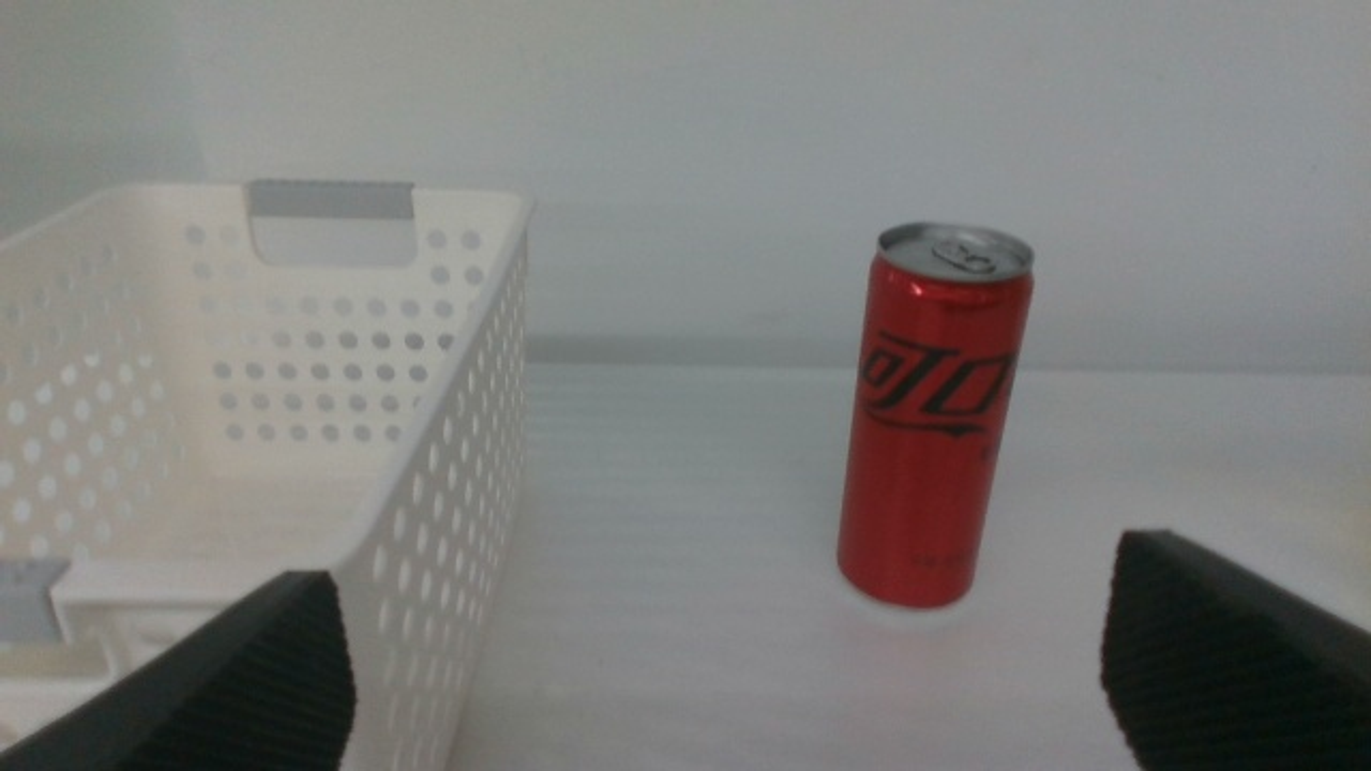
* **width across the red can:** 53 mm
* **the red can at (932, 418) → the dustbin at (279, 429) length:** 301 mm
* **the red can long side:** 149 mm
